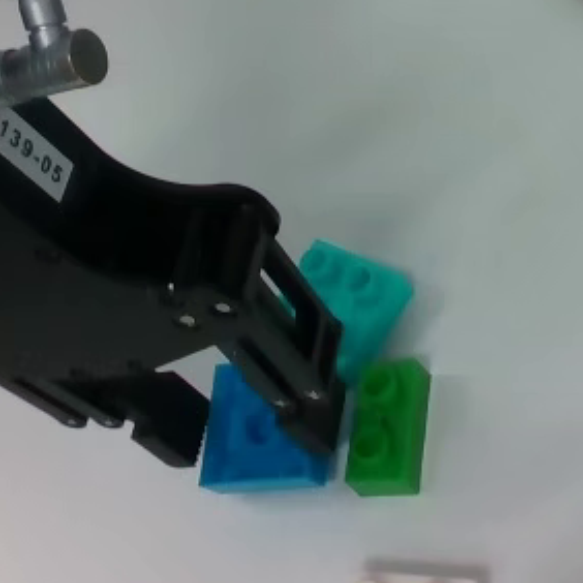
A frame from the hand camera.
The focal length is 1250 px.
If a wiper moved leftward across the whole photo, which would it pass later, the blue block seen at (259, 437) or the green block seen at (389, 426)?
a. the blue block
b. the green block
a

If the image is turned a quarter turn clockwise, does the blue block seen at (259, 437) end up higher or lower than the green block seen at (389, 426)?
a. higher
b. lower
a

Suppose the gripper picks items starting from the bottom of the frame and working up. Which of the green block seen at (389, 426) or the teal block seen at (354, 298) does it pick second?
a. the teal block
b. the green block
a

